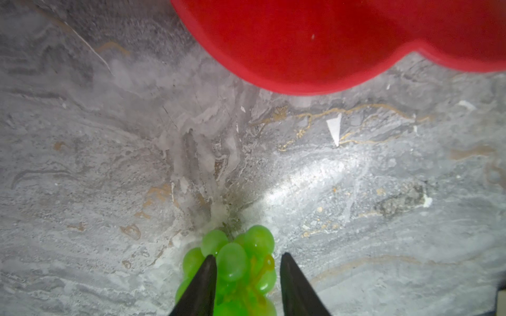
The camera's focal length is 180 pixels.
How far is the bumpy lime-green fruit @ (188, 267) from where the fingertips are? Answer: 0.059 metres
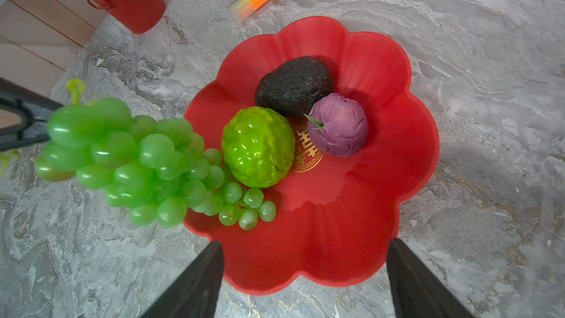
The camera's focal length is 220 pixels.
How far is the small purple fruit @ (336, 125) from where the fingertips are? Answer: 0.118 metres
